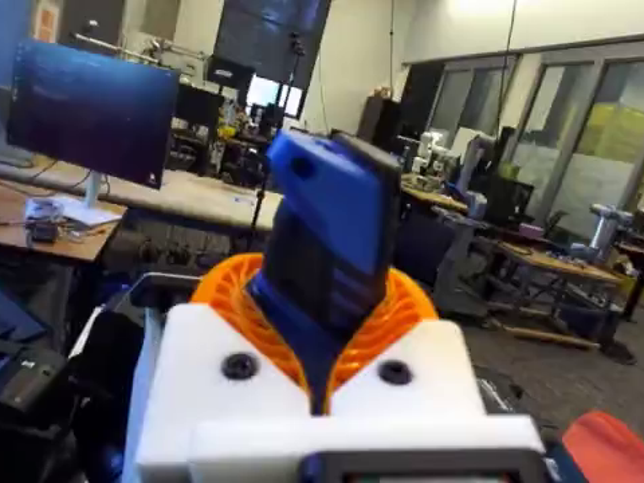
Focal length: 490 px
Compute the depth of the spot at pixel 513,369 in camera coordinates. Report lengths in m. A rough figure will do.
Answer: Roughly 3.88 m
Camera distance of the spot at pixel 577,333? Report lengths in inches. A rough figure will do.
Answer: Roughly 199 in
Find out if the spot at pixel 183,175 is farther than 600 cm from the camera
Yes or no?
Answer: No
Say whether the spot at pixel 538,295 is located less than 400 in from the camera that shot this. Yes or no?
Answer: Yes
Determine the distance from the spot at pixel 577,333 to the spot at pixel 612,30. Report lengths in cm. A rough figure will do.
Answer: Roughly 330 cm
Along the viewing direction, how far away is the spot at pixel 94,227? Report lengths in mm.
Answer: Roughly 1546 mm
